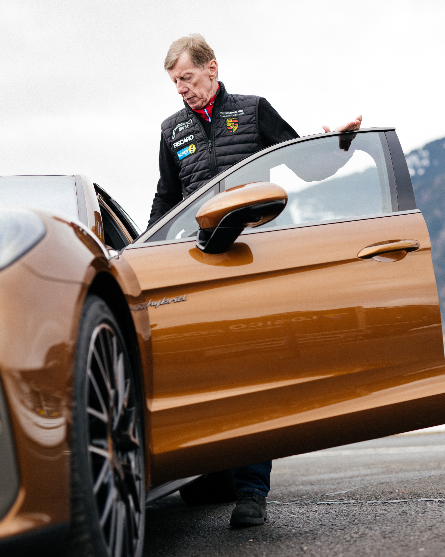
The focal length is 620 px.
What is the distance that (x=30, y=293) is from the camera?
134cm

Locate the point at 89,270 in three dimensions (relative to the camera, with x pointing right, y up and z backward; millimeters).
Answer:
(-341, 20, -1583)

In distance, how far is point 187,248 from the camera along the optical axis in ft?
7.14

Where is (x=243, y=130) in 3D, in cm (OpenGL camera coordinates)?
(11, 76, -316)

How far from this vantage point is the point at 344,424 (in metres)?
2.12

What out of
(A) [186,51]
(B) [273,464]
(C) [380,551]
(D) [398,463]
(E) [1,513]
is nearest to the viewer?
(E) [1,513]

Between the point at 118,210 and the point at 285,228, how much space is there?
57.9 inches

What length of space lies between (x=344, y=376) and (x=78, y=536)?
1.10 meters

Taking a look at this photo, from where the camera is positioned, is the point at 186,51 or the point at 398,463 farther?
the point at 398,463

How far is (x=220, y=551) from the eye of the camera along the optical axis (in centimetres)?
207

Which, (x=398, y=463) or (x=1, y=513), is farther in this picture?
(x=398, y=463)

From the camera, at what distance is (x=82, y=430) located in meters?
1.37

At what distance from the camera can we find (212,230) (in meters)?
2.11

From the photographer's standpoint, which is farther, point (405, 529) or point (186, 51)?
point (186, 51)

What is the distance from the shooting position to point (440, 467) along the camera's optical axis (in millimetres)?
4500

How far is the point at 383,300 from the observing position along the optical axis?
7.06 ft

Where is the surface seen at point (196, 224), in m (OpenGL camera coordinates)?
(-0.10, 0.20, -2.27)

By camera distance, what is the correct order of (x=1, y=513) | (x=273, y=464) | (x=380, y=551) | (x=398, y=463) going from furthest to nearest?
(x=273, y=464) → (x=398, y=463) → (x=380, y=551) → (x=1, y=513)

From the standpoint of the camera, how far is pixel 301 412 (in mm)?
2074

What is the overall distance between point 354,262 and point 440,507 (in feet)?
3.56

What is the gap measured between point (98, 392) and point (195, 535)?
1193 millimetres

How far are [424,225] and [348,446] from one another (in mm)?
11885

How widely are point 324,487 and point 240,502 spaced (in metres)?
1.47
